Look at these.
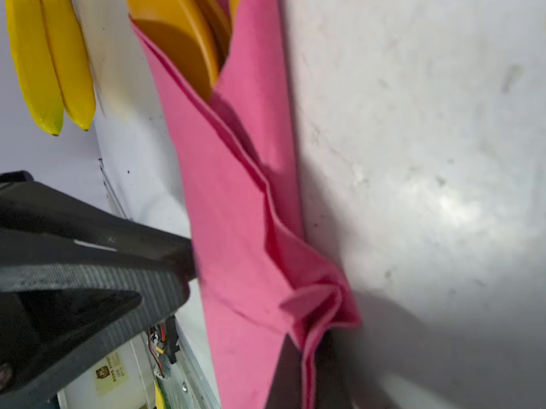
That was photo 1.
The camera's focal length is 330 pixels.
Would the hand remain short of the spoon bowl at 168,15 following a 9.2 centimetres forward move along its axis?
No
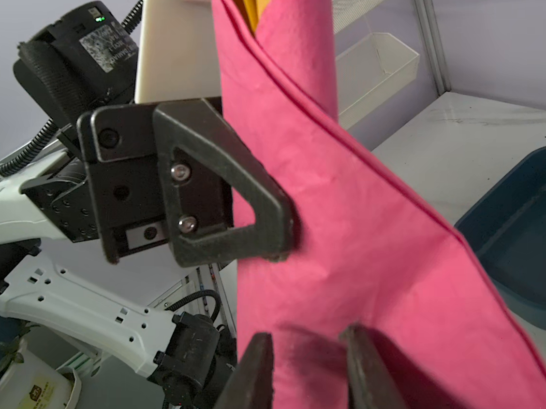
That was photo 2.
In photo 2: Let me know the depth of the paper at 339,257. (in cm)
8.6
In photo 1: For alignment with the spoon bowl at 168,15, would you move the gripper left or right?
left
